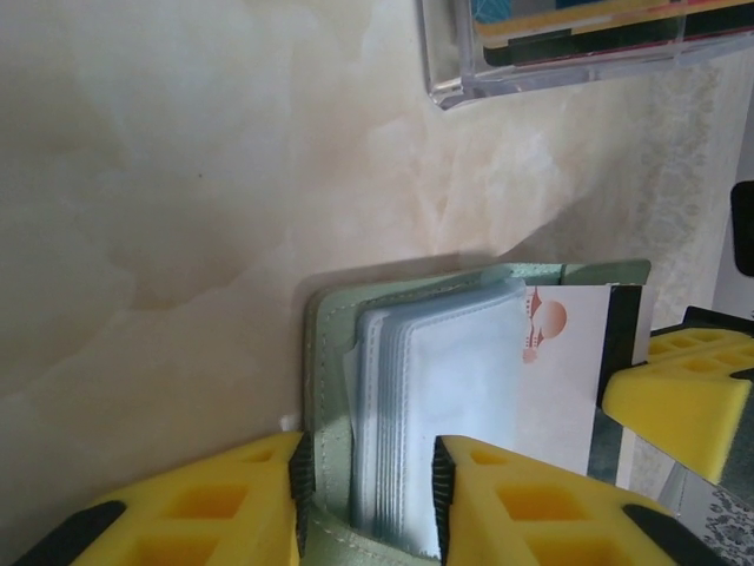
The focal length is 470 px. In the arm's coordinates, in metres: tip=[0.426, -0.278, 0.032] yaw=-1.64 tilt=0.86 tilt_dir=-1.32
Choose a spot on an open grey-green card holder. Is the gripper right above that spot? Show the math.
Open grey-green card holder: at (321, 354)
Where the gripper would land: (332, 435)
Offset right in the picture: about -0.002 m
Offset up in the picture: about 0.019 m
Picture right, in the arm's axes = (cos(yaw), sin(yaw)) = (cos(-1.64), sin(-1.64)) = (-0.069, -0.998)
Picture up, in the arm's axes = (-sin(yaw), cos(yaw)) = (0.998, -0.069)
Move = offset right * picture right + offset up * picture up = -0.002 * (-0.069, -0.998) + 0.019 * (0.998, -0.069) = (0.019, 0.001) m
Target = tip + move = (0.426, -0.278) + (0.019, 0.001) = (0.445, -0.277) m
Distance to move = sqrt(0.019^2 + 0.001^2) = 0.019 m
Lined up (within 0.02 m)? 0.019 < 0.02, so yes
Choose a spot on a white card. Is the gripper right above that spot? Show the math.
White card: at (577, 389)
Where the gripper would land: (332, 435)
Offset right in the picture: about 0.095 m
Offset up in the picture: about -0.015 m, ignoring height (the point only appears above the landing spot because of the viewpoint)
Picture right, in the arm's axes = (cos(yaw), sin(yaw)) = (cos(-1.64), sin(-1.64)) = (-0.069, -0.998)
Picture up, in the arm's axes = (-sin(yaw), cos(yaw)) = (0.998, -0.069)
Move = offset right * picture right + offset up * picture up = 0.095 * (-0.069, -0.998) + (-0.015) * (0.998, -0.069) = (-0.022, -0.094) m
Target = tip + move = (0.426, -0.278) + (-0.022, -0.094) = (0.404, -0.372) m
Distance to move = sqrt((-0.022)^2 + (-0.094)^2) = 0.097 m
Lined up (within 0.02 m)? 0.097 >= 0.02, so no
